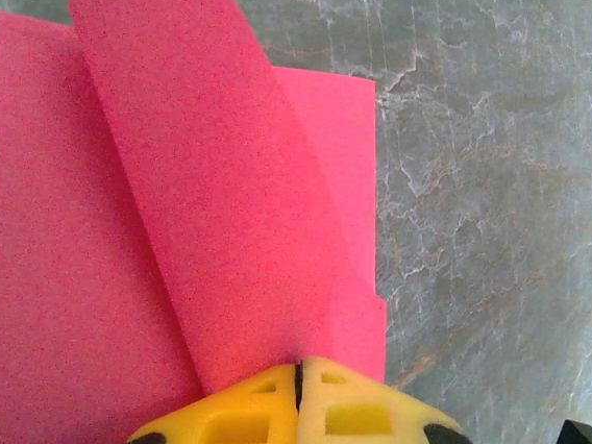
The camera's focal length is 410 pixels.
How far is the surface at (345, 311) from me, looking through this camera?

0.106m

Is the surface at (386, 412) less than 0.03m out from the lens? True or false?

false

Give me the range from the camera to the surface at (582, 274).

0.265m

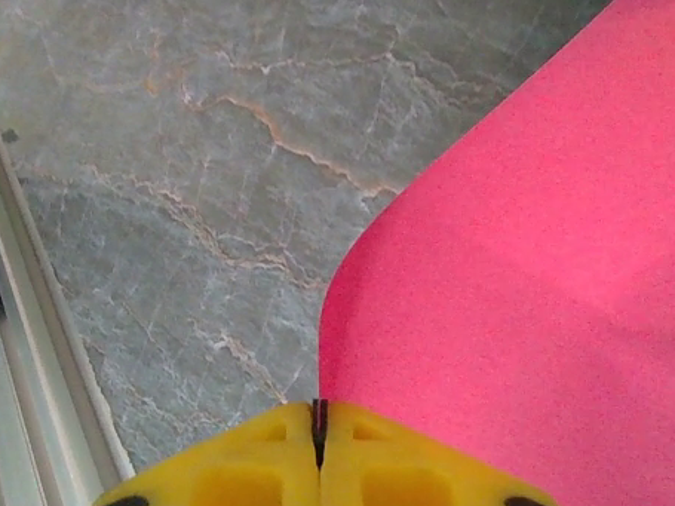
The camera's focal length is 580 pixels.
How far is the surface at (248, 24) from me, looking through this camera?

0.210m

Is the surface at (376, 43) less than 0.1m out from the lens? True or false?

false

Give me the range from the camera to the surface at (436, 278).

0.138m

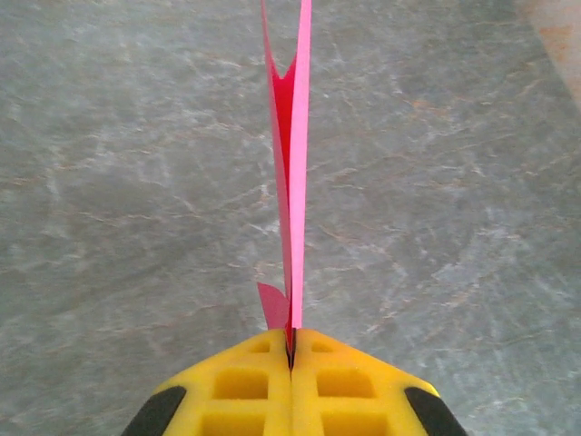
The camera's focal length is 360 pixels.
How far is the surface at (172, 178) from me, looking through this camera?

0.245m

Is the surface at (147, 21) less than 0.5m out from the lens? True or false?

true

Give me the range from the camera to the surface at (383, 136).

0.304m

